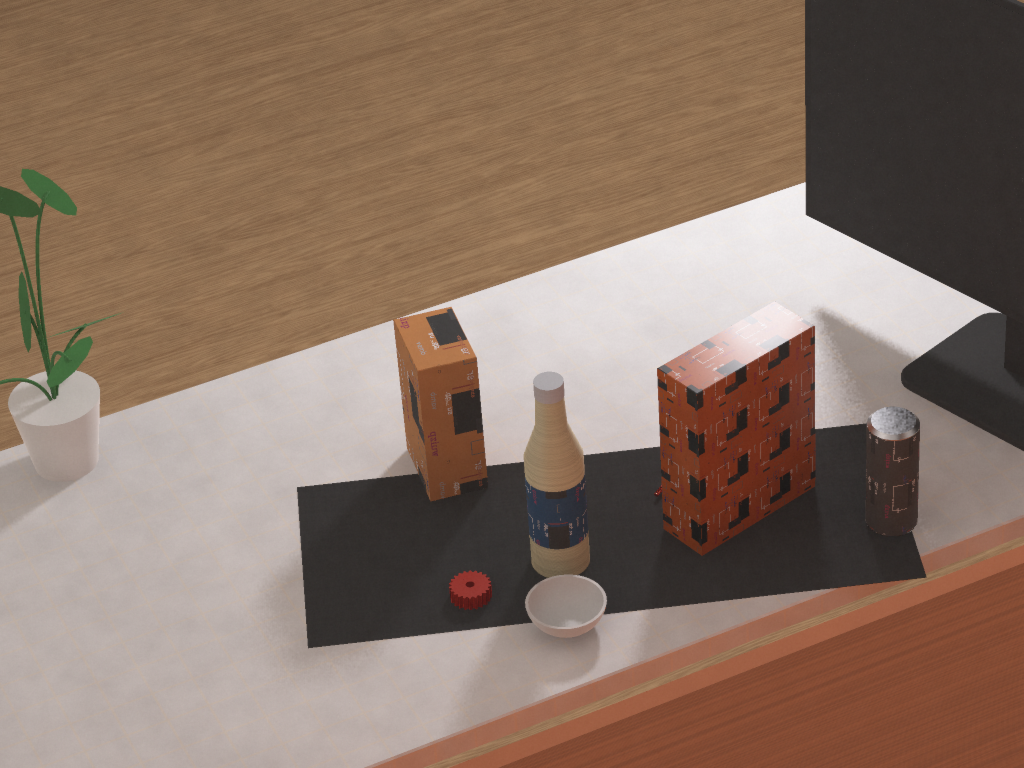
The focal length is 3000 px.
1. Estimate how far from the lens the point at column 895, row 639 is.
about 2.59 metres
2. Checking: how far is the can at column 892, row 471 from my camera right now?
about 3.00 metres
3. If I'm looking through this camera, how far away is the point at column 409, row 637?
about 2.99 metres
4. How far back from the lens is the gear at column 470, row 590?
about 3.01 metres
